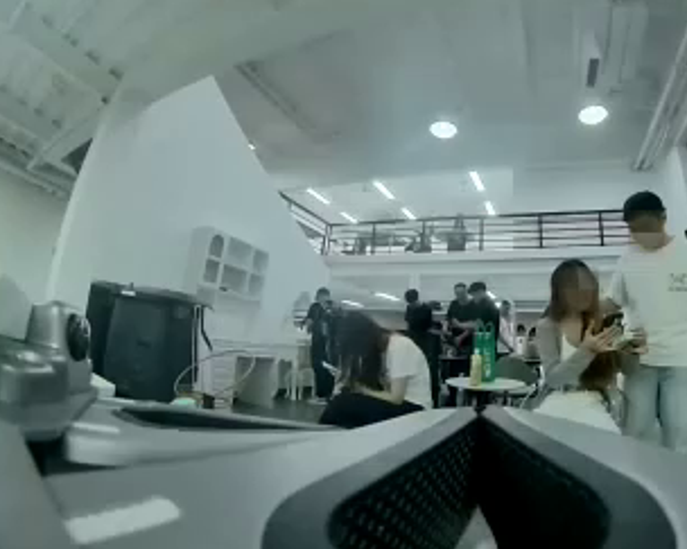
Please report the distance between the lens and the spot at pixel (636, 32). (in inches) 106.4 in
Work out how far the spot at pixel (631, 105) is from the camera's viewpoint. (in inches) 147.8 in
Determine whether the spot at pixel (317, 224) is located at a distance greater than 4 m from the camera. yes
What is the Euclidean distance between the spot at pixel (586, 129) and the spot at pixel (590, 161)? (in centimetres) 88.4 cm
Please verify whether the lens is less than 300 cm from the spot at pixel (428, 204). no
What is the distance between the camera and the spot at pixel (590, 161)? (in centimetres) 520.2 cm
